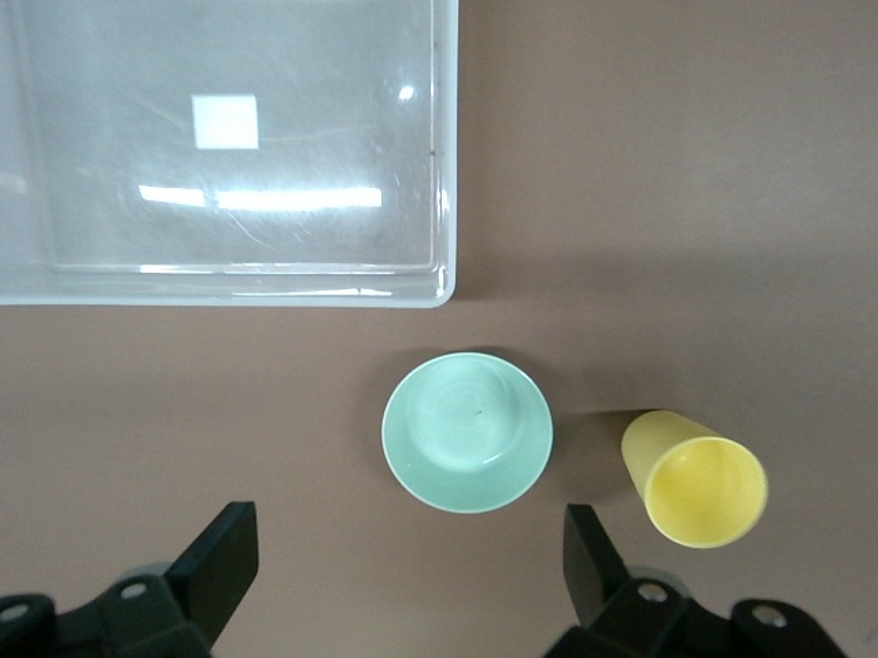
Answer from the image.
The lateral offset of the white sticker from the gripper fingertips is 14.5 cm to the left.
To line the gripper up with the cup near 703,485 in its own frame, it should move 19.8 cm to the right and 6.6 cm down.
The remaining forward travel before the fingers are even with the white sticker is 23.1 cm.
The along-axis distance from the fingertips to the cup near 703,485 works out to 21.3 cm.
